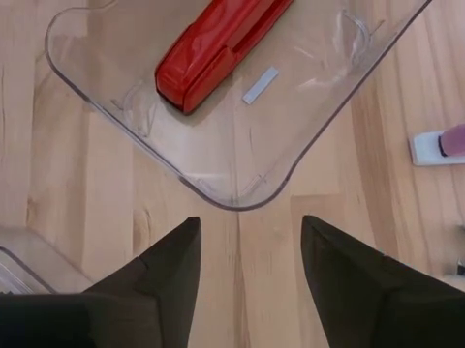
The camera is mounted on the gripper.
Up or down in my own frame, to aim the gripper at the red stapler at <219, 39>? You'd move up.
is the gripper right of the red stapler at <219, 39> yes
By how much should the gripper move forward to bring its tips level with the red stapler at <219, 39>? Looks like 6.7 in.
